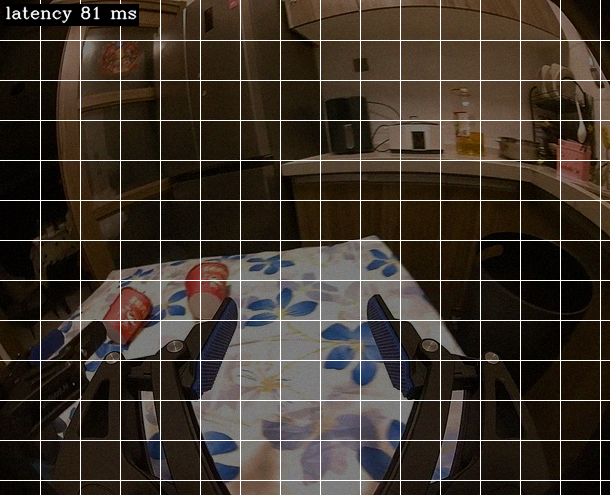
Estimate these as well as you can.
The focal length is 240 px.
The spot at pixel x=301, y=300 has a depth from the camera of 341 millimetres.
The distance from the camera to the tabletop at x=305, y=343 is 256 millimetres.
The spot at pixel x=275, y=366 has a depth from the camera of 227 millimetres.
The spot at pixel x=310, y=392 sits 194 millimetres from the camera.
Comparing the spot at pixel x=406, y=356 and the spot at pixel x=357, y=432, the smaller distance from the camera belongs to the spot at pixel x=406, y=356.
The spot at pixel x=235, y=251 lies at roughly 1090 millimetres from the camera.
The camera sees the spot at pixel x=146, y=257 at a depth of 1164 millimetres.
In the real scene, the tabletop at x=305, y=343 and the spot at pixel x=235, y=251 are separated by 898 millimetres, point to point.
